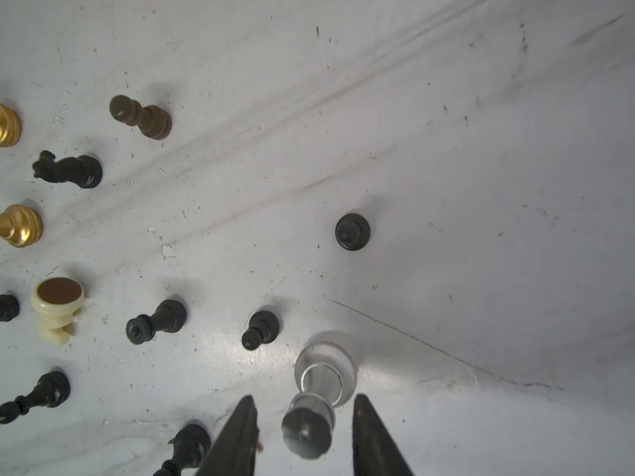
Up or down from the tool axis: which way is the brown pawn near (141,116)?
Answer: Up.
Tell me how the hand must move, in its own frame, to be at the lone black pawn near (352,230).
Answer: Right by 0.020 meters, up by 0.037 meters, forward by 0.054 meters.
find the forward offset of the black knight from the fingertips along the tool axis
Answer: ~0.090 meters.
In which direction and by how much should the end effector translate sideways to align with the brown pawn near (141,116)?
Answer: Left by 0.080 meters.
